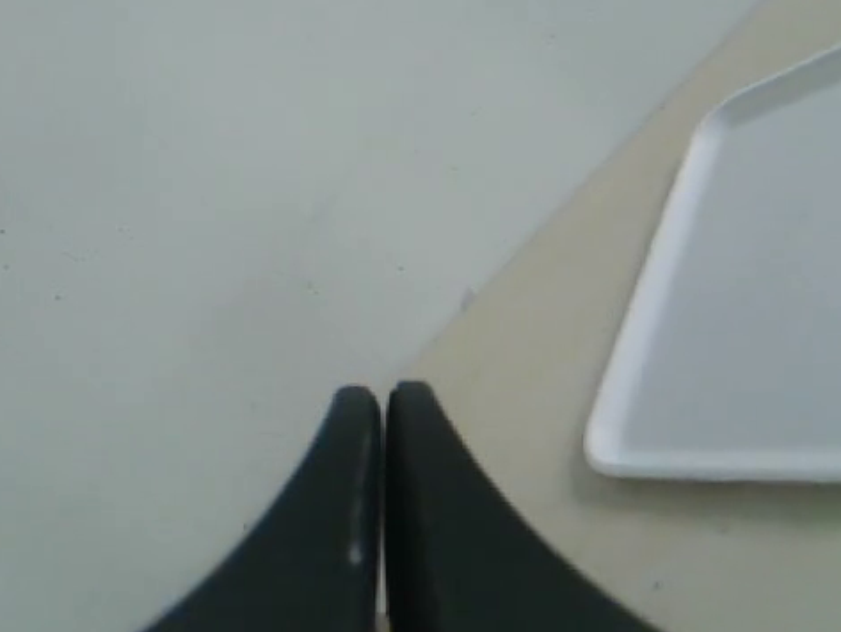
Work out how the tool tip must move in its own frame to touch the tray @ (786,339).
right 18.7 cm / down 12.3 cm / forward 25.3 cm
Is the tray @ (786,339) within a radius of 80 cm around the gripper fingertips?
yes
